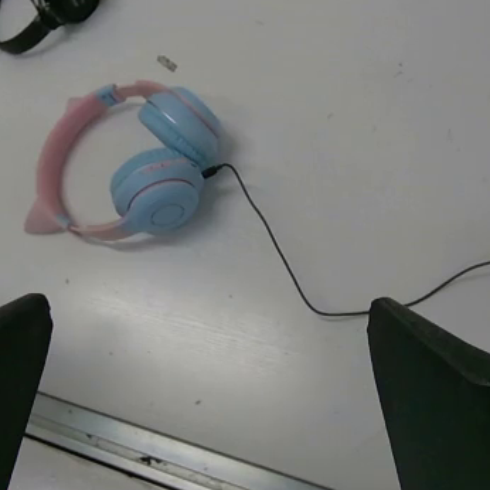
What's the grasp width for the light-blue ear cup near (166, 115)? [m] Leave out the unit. 0.052
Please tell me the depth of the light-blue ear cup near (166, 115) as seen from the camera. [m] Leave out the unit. 0.523
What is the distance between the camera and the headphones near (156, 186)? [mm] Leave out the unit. 502
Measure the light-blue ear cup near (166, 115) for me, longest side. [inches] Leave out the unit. 3.3
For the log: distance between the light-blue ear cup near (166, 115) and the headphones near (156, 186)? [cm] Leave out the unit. 7.2
